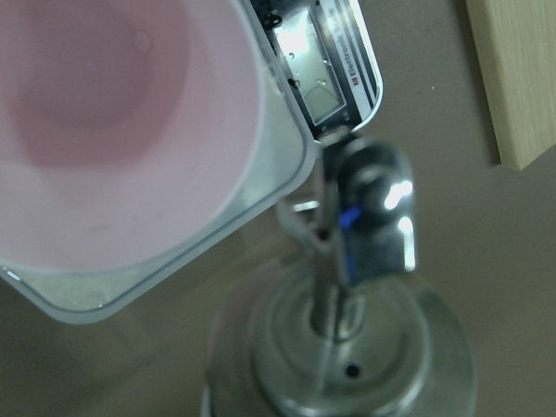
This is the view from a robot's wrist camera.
1. depth of pixel [440, 411]
(in centimetres)
16 centimetres.
2. depth of pixel [293, 257]
(in centimetres)
17 centimetres.
3. depth of pixel [35, 323]
(in centimetres)
23 centimetres.
4. depth of the metal spout at [370, 223]
(in centimetres)
12 centimetres.
